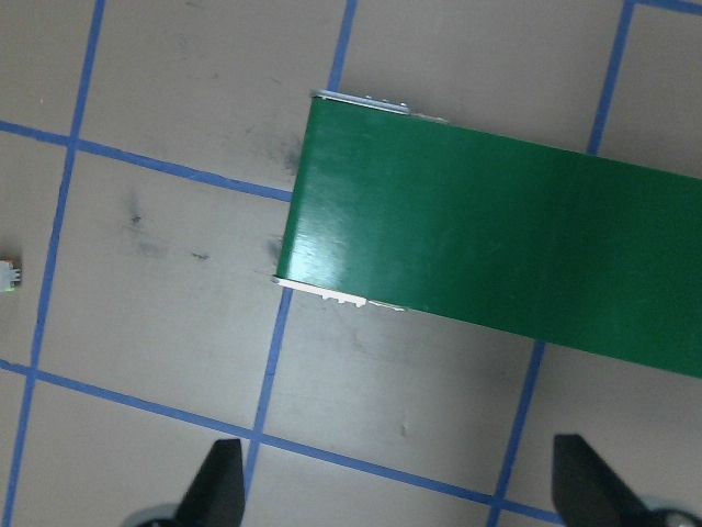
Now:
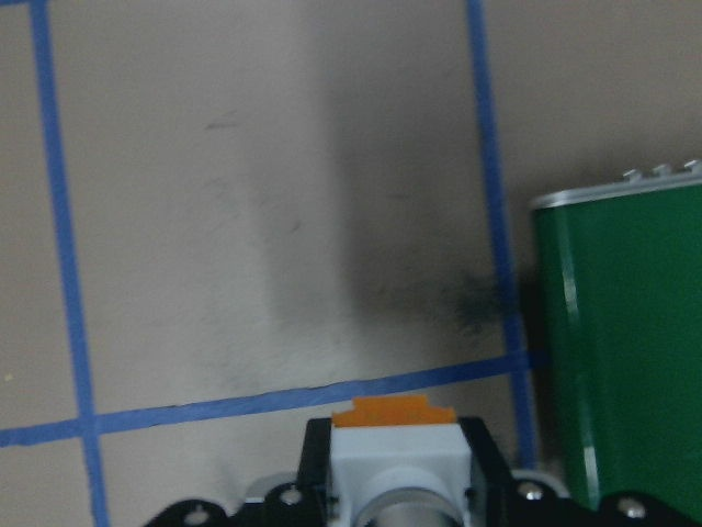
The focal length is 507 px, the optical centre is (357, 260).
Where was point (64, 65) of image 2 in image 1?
out of view
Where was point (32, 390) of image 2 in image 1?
[37, 116]
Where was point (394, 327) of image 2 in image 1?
[231, 157]
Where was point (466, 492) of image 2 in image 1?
on the gripper
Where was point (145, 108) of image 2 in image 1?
out of view
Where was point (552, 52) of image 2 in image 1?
[376, 33]
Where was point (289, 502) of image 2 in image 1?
on the gripper
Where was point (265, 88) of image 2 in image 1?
out of view
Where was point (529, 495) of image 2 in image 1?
on the gripper
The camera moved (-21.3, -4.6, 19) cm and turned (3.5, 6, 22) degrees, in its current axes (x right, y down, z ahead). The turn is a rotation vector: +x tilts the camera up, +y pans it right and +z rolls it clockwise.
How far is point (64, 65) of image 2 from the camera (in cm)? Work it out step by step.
In image 1: out of view, so can't triangulate
Depth ≈ 27.5 cm
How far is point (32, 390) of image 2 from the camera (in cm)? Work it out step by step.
In image 1: (37, 116)
Lens distortion: small
Without the rotation = (37, 116) rotated by (-3.5, -6, -22) degrees = (-67, 287)
Parallax in y = 287 − 390 = -103 px
Pixels from centre = 287 − 260 = 27 px
Depth = (focal length × move down − pixels from centre × move ahead) ÷ parallax = (507 × (-4.6) − 27 × 19) ÷ (-103) = (-2332.2 − 513) ÷ (-103) = -2845.2 ÷ (-103) = 27.6 cm
